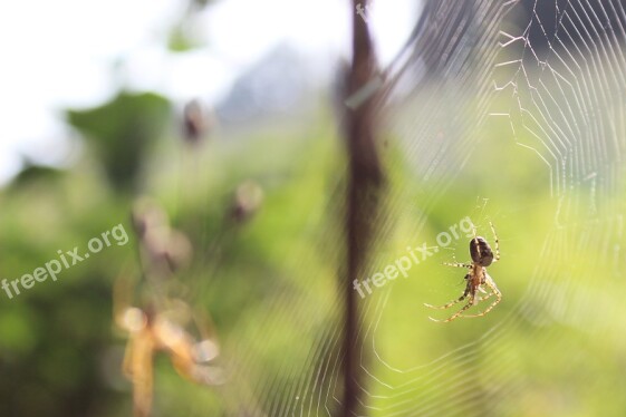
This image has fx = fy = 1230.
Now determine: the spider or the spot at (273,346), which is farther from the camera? The spot at (273,346)
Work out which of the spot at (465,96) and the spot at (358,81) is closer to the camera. The spot at (358,81)
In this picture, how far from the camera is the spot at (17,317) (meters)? Around 0.310m
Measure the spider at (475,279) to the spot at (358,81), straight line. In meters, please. Around 0.064m
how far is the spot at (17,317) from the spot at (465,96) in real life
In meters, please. Around 0.151m
